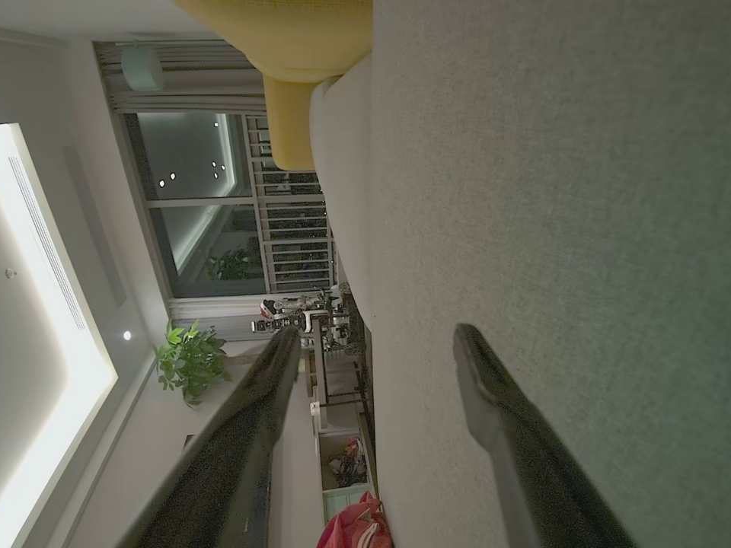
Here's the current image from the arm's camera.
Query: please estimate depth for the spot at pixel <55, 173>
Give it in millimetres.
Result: ~3074 millimetres.
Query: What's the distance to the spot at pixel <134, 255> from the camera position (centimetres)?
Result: ~387.8 centimetres.
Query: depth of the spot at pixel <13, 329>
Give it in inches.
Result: ~98.5 inches.
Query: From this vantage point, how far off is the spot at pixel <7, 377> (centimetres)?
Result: ~239.9 centimetres.
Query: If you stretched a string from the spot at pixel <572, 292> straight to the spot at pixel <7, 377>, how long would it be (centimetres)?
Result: ~341.2 centimetres.
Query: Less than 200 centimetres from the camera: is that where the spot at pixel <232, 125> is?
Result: No.
